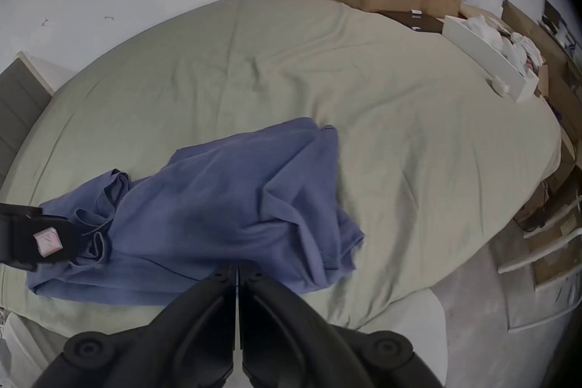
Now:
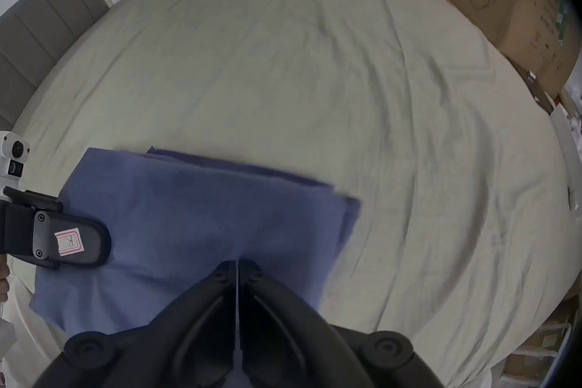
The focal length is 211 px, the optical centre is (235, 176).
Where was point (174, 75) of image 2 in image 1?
[88, 143]
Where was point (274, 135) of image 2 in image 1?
[131, 160]
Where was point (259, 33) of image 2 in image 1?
[135, 98]
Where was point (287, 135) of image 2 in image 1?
[137, 158]
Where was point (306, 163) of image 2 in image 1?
[145, 170]
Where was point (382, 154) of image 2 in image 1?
[190, 146]
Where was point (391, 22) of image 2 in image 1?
[231, 46]
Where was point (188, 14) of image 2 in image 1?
[99, 95]
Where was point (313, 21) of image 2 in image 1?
[170, 74]
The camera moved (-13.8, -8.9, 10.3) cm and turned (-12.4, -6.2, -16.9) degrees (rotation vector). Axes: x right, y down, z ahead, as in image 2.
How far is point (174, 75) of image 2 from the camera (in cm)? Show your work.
Same point in image 1: (88, 143)
Lens distortion: too large to triangulate
Estimated depth: about 26.2 cm
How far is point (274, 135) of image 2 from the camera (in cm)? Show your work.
Same point in image 1: (131, 160)
Lens distortion: too large to triangulate
Estimated depth: about 18.9 cm
